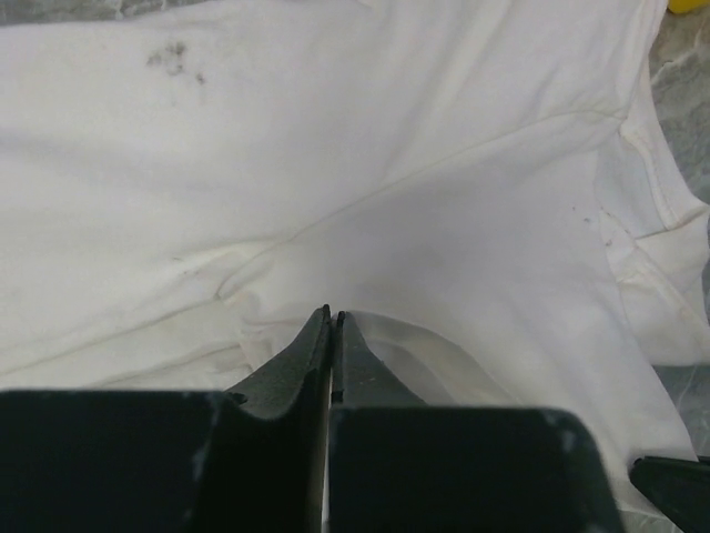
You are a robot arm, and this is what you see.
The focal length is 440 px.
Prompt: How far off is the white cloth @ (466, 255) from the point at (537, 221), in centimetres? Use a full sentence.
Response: The straight-line distance between the point at (537, 221) and the white cloth @ (466, 255) is 4.8 centimeters.

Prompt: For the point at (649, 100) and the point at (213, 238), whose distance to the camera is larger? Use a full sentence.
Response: Of the pair the point at (649, 100) and the point at (213, 238), the one farther out is the point at (649, 100).

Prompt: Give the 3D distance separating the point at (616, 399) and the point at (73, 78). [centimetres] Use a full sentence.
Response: The distance separating the point at (616, 399) and the point at (73, 78) is roughly 27.6 centimeters.

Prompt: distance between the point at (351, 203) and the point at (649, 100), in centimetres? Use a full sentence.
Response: Measured point to point, the point at (351, 203) and the point at (649, 100) are 19.2 centimeters apart.

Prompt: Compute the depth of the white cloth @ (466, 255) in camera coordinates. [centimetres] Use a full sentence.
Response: The distance between the lens and the white cloth @ (466, 255) is 22.4 centimeters.

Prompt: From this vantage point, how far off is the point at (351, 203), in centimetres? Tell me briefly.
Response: The depth of the point at (351, 203) is 21.1 centimeters.

